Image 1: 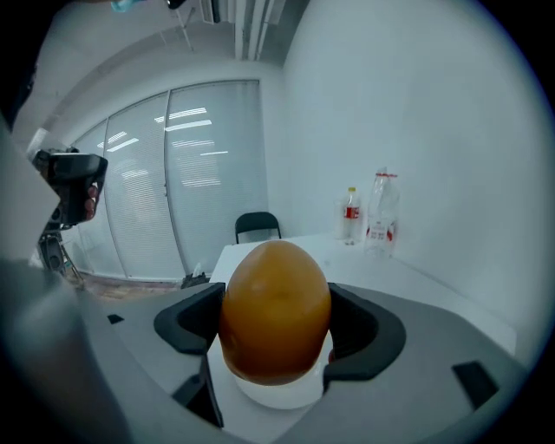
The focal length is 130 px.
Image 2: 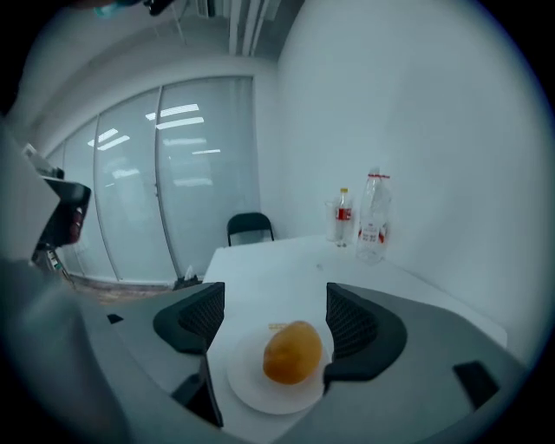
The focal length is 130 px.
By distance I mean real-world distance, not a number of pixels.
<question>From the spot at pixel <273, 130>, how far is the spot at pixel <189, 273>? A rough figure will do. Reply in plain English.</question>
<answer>Looks like 7 ft.</answer>
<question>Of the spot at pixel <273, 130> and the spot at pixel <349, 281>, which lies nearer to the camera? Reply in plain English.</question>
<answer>I'd say the spot at pixel <349, 281>.</answer>
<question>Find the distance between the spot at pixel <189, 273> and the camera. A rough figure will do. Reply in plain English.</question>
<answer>It's 5 ft away.</answer>
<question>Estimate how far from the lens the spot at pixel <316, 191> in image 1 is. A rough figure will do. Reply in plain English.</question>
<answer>About 3 ft.</answer>
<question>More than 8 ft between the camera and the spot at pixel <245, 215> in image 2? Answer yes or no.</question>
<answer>no</answer>
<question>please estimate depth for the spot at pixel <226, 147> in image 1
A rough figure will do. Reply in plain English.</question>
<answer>I'd say 4 ft.</answer>
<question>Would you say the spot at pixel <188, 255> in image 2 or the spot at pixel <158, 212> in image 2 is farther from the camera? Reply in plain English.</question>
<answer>That would be the spot at pixel <188, 255> in image 2.</answer>
